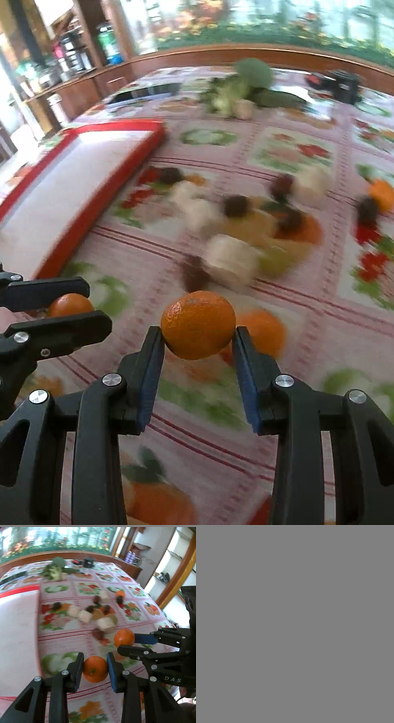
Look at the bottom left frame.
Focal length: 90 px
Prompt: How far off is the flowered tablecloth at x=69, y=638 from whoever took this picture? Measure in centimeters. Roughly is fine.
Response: 18 cm

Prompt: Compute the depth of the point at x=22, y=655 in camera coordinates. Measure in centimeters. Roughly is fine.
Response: 13 cm

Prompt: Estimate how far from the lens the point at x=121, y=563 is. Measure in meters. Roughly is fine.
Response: 1.19 m

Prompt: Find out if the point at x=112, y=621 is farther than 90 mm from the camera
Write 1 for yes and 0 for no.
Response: 1

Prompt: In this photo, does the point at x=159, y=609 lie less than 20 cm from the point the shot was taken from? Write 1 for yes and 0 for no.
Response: 0

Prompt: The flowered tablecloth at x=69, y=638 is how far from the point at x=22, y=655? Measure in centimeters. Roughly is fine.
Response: 11 cm

